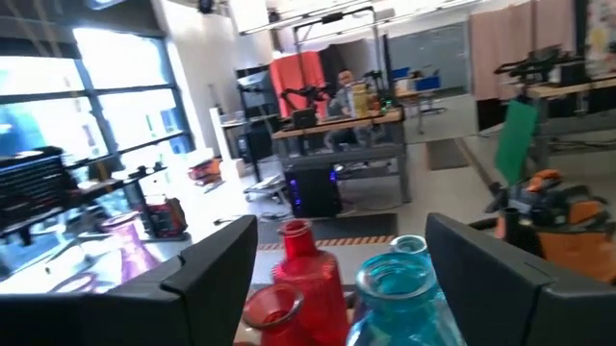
Report the horizontal and vertical correction that brings the gripper in line with the red vase seen at (288, 279). No need to be exact. Use a full sentence.
The in-plane displacement between the gripper axis and the red vase seen at (288, 279) amounts to 32 mm to the left and 110 mm down.

Are my fingertips within 40 mm of the teal vase seen at (399, 287)?
no

In the approach direction, what's the distance between the fingertips and the red vase seen at (288, 279)? No need to be exact. Use a full sentence.
For the fingertips to be even with the red vase seen at (288, 279), the arm must advance 107 mm.

